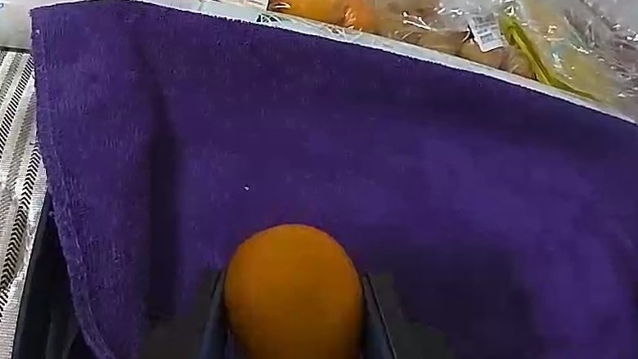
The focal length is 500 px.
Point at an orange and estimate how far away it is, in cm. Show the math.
Location: (293, 298)
Endpoints: (230, 324), (362, 309)
Apparent size = sqrt((362 - 230)^2 + (324 - 309)^2) = 133 px
Actual size ≈ 2.9 cm
Depth = focal length * actual size / apparent size = 500 * 2.9 / 133 = 10.9 cm
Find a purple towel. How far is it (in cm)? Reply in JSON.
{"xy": [538, 227], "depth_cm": 21.7}
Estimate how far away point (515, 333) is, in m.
0.171
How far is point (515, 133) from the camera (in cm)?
24.6
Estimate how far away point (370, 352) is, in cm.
9.7
